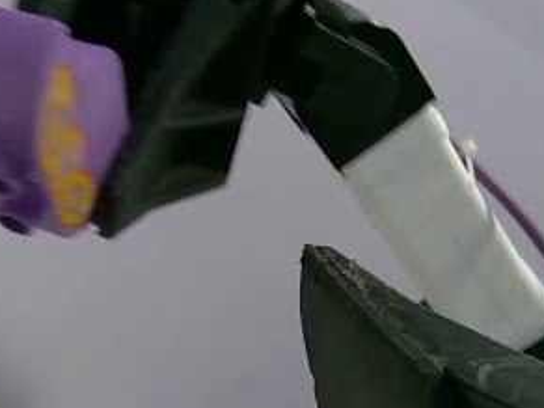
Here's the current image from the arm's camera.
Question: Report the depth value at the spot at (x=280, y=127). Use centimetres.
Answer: 76.1 cm.

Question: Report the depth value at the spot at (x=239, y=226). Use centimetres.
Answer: 78.3 cm.

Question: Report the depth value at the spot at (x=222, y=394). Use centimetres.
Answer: 82.7 cm.

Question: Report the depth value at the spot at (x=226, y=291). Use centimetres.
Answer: 79.8 cm.

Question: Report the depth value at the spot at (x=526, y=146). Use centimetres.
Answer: 79.6 cm.

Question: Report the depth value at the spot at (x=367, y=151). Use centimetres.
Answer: 36.2 cm.

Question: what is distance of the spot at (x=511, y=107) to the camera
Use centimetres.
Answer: 78.2 cm.

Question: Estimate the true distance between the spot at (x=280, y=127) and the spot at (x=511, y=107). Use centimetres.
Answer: 23.0 cm.

